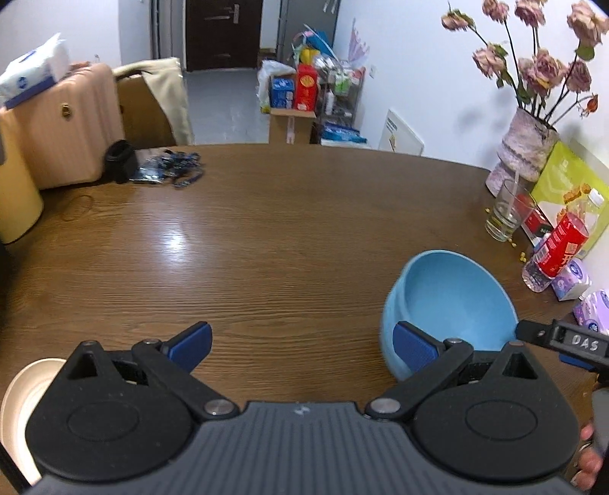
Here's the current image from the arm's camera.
- Of the spot at pixel (63,267) and the spot at pixel (263,38), which has the smaller depth? Answer in JSON.
- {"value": "spot at pixel (63,267)"}
- What depth does the camera see the spot at pixel (377,387) at, in inches? Answer in JSON.
- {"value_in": 11.1}
- Please estimate how far the spot at pixel (377,387) lies from the spot at pixel (92,288). Give it in inches. Answer in JSON.
- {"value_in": 15.3}
- Could you estimate how far the spot at pixel (539,155) is from the camera, in inches? Answer in JSON.
- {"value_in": 17.8}
- The spot at pixel (83,232) vs the spot at pixel (92,288): is the first one nearer the camera? Answer in JSON.
- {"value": false}
- Checking: how far is the spot at pixel (539,155) from the spot at pixel (83,232), in inches? Answer in JSON.
- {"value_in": 36.4}
- Camera distance of the spot at pixel (96,72), in inches? Answer in JSON.
- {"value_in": 13.4}
